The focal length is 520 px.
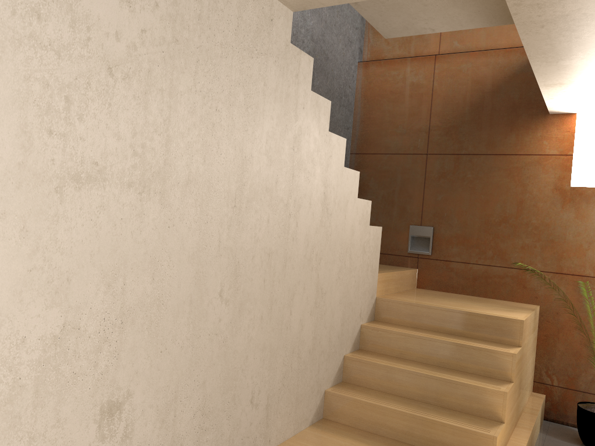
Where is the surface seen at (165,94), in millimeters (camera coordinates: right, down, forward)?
(-497, -486, 1947)

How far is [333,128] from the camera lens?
15.9 feet

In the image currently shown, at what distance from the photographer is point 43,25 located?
151 centimetres

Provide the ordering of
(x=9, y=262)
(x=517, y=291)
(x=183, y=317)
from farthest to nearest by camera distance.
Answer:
(x=517, y=291)
(x=183, y=317)
(x=9, y=262)

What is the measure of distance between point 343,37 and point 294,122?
8.25ft

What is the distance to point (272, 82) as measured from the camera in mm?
2549

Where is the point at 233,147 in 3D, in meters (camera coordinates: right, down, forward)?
(-0.29, -0.34, 2.32)

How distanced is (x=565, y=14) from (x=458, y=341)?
2054 millimetres

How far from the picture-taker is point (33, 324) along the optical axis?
1.56 m

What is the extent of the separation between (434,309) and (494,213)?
1.28 metres

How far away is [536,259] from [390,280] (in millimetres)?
1255

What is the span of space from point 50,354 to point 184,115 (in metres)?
0.99

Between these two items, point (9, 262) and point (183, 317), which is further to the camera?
point (183, 317)

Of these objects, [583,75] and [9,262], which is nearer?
[9,262]

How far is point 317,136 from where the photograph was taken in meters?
2.98

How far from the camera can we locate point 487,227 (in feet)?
14.8

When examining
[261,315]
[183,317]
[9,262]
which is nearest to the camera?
[9,262]

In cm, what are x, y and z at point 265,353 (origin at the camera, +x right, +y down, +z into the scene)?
(-17, 68, 267)

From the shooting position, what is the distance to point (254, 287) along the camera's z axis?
2.55 meters

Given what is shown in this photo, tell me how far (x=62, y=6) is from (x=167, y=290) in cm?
105

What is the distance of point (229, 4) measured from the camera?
7.29 ft

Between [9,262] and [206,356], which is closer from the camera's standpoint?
[9,262]

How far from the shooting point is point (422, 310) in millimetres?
3768
